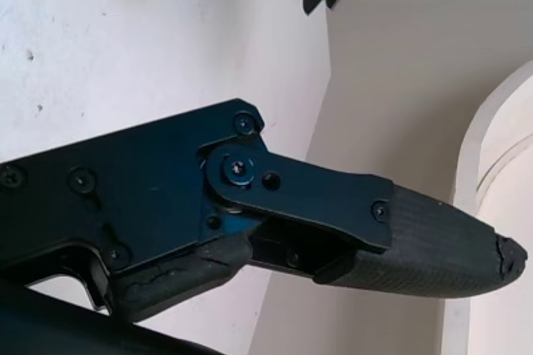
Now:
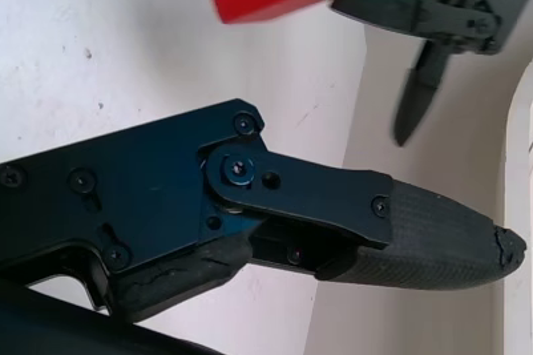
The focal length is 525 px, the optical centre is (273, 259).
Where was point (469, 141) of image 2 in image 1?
[423, 171]
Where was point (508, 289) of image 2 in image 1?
[445, 317]
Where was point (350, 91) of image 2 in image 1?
[309, 112]
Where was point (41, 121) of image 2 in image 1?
out of view
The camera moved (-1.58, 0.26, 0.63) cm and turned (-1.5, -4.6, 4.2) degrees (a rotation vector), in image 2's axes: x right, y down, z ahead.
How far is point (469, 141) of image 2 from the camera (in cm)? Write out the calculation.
Match in image 1: (423, 171)
Lens distortion: small
Without the rotation = (423, 171) rotated by (1.5, 4.6, -4.2) degrees = (463, 142)
Disparity in x = 463 - 469 = -6 px, too small to triangulate
Depth ~ 132.3 cm
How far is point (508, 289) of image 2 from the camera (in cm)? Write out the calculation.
Match in image 1: (445, 317)
Lens distortion: small
Without the rotation = (445, 317) rotated by (1.5, 4.6, -4.2) degrees = (496, 290)
Disparity in x = 496 - 508 = -12 px
Pixels from centre = 496 - 273 = 223 px
Depth = (focal length * move right - pixels from centre * move ahead) / disparity = (525 * (-1.58) - 223 * 0.63) / (-12) = (-829.5 - 140.49) / (-12) = -969.99 / (-12) = 80.8 cm
